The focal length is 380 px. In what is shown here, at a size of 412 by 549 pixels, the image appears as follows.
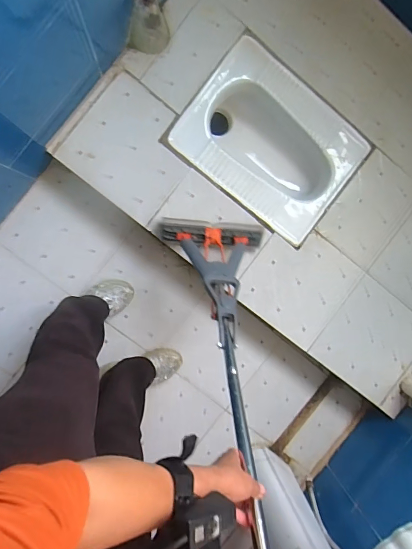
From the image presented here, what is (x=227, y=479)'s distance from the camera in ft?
1.481

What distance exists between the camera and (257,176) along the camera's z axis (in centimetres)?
115.1

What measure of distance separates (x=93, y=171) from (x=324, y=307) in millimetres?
780

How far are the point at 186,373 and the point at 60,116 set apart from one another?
85.4cm

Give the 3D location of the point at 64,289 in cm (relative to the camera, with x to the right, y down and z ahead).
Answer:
(-43.8, 4.7, 118.9)

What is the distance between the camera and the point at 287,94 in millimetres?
1155

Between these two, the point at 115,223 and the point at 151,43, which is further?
the point at 115,223

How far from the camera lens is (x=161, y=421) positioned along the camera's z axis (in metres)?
1.278

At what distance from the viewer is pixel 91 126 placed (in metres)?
1.054

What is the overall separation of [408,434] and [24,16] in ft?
4.658

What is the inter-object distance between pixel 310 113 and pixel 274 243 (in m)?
0.417

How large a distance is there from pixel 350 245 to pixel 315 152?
0.307 meters

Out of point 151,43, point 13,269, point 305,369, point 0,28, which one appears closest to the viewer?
point 0,28

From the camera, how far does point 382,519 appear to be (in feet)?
3.582

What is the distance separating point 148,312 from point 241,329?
0.311m

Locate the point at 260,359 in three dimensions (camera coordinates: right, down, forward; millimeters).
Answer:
(182, 286, 1292)

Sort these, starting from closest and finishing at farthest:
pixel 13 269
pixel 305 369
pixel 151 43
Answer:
pixel 151 43 < pixel 13 269 < pixel 305 369

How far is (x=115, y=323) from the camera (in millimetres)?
1214

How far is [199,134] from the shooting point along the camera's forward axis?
1.092 m

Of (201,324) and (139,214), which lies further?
(201,324)

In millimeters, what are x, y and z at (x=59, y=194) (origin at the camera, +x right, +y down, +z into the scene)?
(-448, -246, 1179)

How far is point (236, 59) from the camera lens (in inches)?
43.69

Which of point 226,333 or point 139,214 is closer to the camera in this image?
point 226,333
